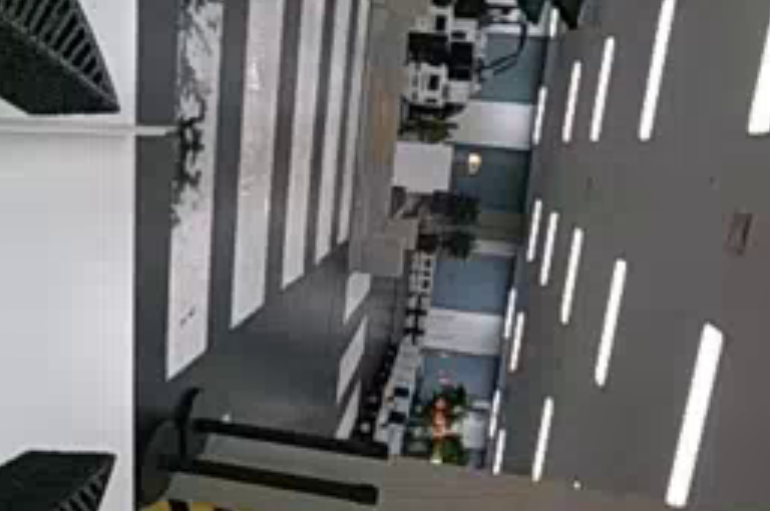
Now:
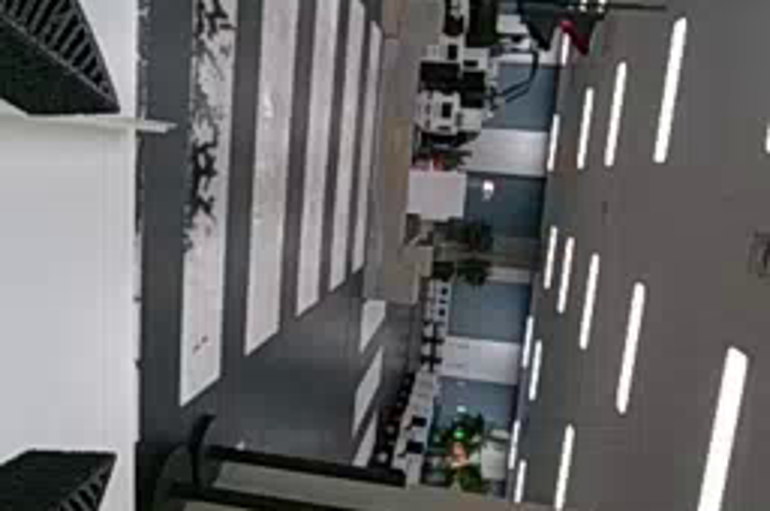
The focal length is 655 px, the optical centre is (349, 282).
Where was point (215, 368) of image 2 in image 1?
[201, 341]
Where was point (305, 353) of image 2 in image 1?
[289, 326]
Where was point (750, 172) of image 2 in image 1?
[733, 153]
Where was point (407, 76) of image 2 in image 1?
[395, 47]
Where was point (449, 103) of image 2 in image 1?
[436, 75]
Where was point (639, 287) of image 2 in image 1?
[620, 263]
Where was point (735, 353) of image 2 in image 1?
[711, 330]
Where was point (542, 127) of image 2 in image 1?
[530, 100]
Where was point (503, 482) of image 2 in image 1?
[483, 451]
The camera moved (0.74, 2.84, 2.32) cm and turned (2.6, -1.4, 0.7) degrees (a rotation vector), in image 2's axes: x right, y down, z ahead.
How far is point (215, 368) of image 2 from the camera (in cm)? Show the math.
Match in image 1: (201, 341)
Lens distortion: small
Without the rotation = (201, 341) rotated by (-2.6, 1.4, -0.7) degrees = (218, 372)
Parallax in y = 372 - 368 = 4 px, too small to triangulate
Estimated depth ≈ 288.8 cm
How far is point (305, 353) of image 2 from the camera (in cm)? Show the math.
Match in image 1: (289, 326)
Lens distortion: small
Without the rotation = (289, 326) rotated by (-2.6, 1.4, -0.7) degrees = (306, 356)
Parallax in y = 356 - 353 = 3 px, too small to triangulate
Estimated depth ≈ 451.1 cm
